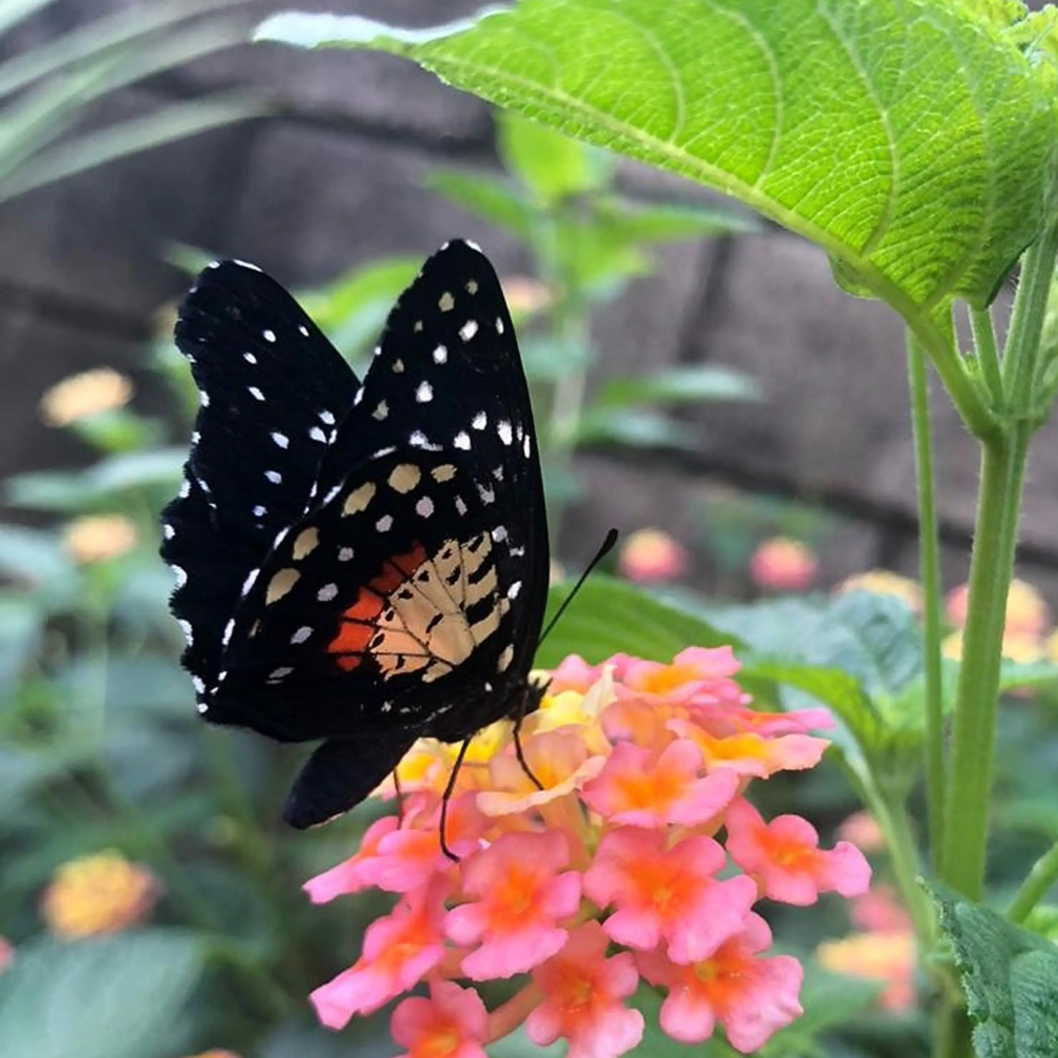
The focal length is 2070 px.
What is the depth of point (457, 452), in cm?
15.0
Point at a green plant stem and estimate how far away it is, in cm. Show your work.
Position in the image: (927, 579)
Opposite edges: (911, 333), (938, 865)
Apparent size = √((938 - 911)² + (865 - 333)²) = 533 px
True size ≈ 3.7 cm
Distance = focal length · true size / apparent size = 2070 · 3.7 / 533 = 14.4 cm
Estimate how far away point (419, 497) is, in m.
0.148
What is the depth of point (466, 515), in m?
0.153
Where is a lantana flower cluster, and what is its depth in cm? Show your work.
Position in the image: (586, 877)
Opposite edges: (327, 1025), (829, 725)
Apparent size = √((829 - 327)² + (1025 - 725)²) = 585 px
True size ≈ 3.8 cm
Distance = focal length · true size / apparent size = 2070 · 3.8 / 585 = 13.4 cm
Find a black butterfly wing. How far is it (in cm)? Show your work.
Position in the image: (244, 442)
Opposite edges: (203, 710), (273, 282)
Apparent size = √((273 - 203)² + (710 - 282)²) = 434 px
True size ≈ 3.2 cm
Distance = focal length · true size / apparent size = 2070 · 3.2 / 434 = 15.3 cm
